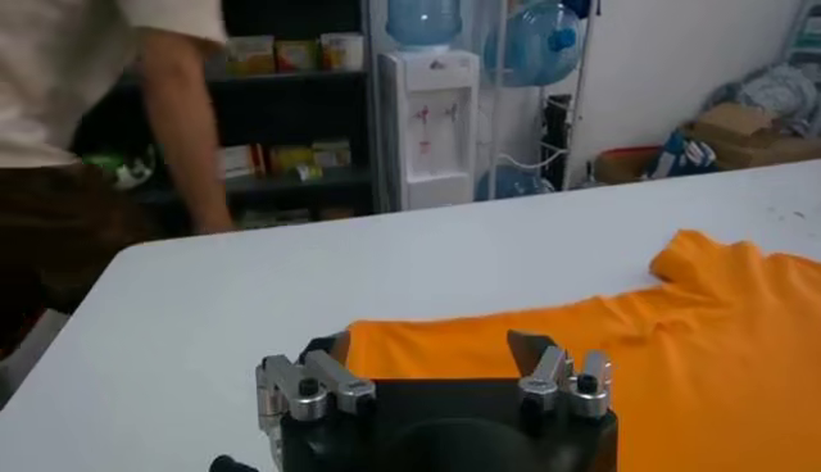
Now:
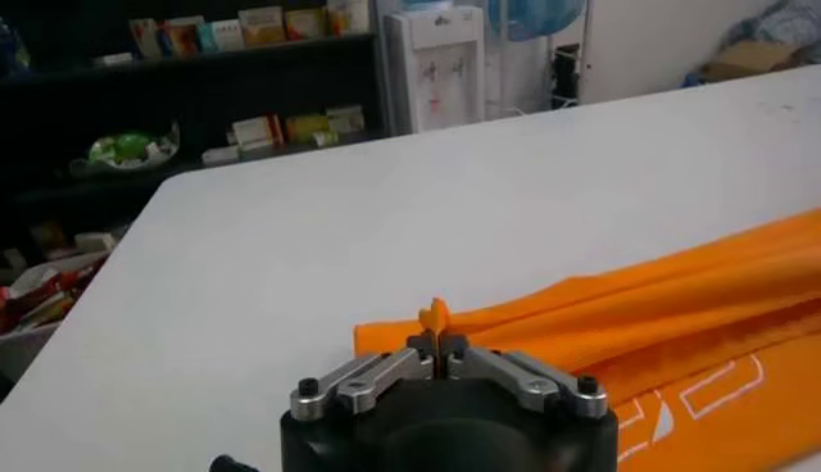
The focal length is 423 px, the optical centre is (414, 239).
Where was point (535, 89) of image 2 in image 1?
[526, 135]
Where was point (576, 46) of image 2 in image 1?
[568, 97]
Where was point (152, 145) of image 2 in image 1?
[123, 169]
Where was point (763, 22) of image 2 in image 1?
[745, 87]
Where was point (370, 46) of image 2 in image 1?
[361, 83]
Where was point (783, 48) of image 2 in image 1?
[764, 113]
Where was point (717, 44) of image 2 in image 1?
[702, 103]
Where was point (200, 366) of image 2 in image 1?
out of view
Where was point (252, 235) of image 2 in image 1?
[210, 347]
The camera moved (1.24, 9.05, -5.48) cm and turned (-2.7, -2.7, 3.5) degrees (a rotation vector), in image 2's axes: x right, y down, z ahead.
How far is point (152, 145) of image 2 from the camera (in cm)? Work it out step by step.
Same point in image 1: (123, 169)
Lens distortion: small
Without the rotation = (123, 169) rotated by (2.7, 2.7, -3.5) degrees = (145, 168)
Parallax in y = 168 - 145 = 23 px
Pixels from centre = 168 - 239 = -71 px
Depth = (focal length × move down - pixels from centre × move ahead) / parallax = (423 × 9.05 - (-71) × (-5.48)) / 23 = (3828.15 - 389.08) / 23 = 3439.07 / 23 = 149.5 cm
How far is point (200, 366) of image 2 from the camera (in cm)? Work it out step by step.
Same point in image 1: out of view, so can't triangulate
Depth by eye ≈ 28.4 cm
